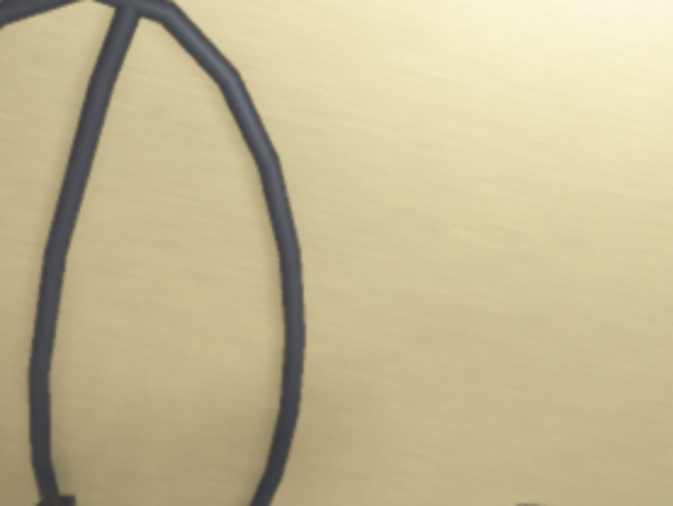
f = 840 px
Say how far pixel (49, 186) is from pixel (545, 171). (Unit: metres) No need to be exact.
Close to 0.12 m.
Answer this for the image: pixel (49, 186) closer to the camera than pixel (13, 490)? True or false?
true
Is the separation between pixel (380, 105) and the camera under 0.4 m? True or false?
true
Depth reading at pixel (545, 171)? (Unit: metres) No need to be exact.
It's roughly 0.21 m from the lens.
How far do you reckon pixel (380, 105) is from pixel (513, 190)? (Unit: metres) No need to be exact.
Around 0.04 m.
